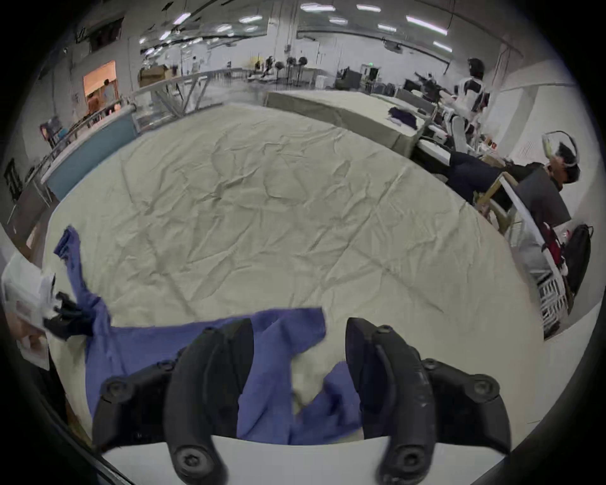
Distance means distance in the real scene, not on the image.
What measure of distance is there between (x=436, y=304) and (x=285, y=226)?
28.8 centimetres

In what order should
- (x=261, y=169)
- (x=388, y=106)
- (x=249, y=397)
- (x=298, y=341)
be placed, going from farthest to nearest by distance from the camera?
(x=388, y=106)
(x=261, y=169)
(x=298, y=341)
(x=249, y=397)

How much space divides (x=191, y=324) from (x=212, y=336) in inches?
6.00

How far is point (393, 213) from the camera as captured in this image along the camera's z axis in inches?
13.55

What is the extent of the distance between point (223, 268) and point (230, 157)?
305mm

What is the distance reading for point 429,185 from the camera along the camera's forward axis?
45.4 centimetres

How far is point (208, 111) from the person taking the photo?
64.1cm

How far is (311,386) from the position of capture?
163 mm

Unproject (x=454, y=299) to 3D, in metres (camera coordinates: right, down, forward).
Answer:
(0.280, 0.105, 0.242)

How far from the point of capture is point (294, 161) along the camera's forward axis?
0.406 metres

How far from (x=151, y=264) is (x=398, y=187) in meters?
0.554

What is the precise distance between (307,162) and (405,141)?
80.4cm

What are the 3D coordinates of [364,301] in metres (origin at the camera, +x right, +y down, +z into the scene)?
(0.084, 0.081, 0.231)

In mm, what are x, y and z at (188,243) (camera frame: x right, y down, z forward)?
(-182, 1, 248)

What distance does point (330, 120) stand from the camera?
38.69 inches

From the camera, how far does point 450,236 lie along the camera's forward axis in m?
0.336

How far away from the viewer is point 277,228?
0.935 ft

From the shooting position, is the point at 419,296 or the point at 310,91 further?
the point at 310,91

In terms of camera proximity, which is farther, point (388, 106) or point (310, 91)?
point (388, 106)

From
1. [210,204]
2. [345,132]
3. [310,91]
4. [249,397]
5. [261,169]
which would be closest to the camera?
[249,397]

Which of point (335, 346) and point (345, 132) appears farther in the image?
point (345, 132)

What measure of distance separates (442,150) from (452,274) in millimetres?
1827

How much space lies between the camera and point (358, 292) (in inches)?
9.35
